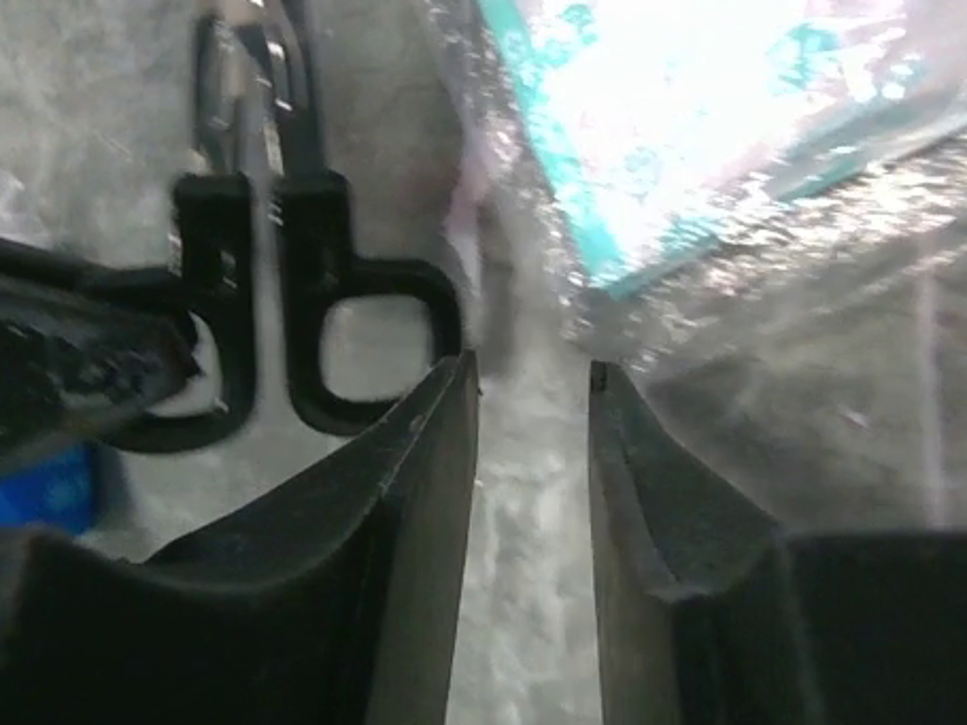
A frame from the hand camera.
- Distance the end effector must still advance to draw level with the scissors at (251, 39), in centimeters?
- 3.4 cm
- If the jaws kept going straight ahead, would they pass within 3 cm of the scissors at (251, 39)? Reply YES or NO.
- NO
